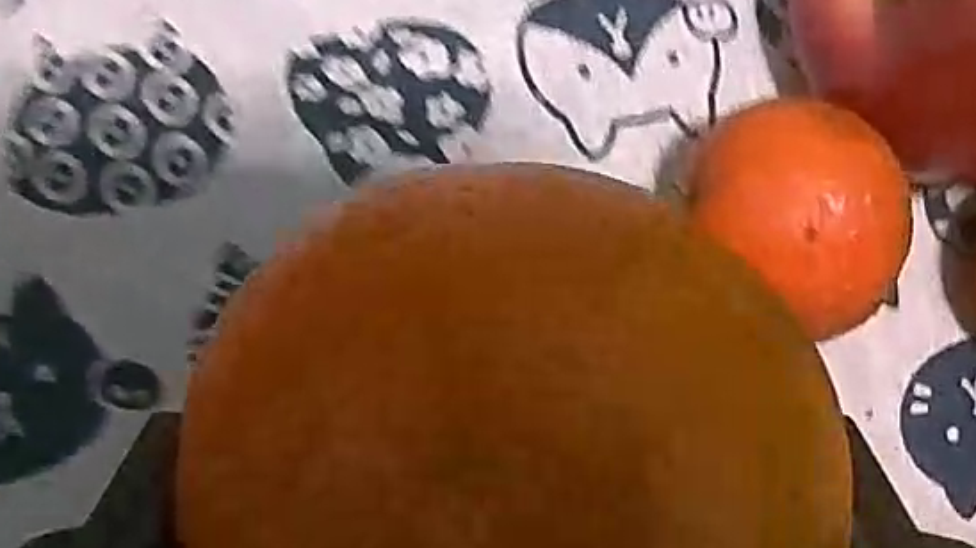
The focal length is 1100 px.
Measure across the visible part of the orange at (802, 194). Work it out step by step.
Real size ≈ 4.1 cm
Endpoints: (725, 120), (893, 280)
Size in the image = √((893 - 725)² + (280 - 120)²) = 232 px
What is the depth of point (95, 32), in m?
0.193
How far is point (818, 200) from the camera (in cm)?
17.6
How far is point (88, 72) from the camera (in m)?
0.190
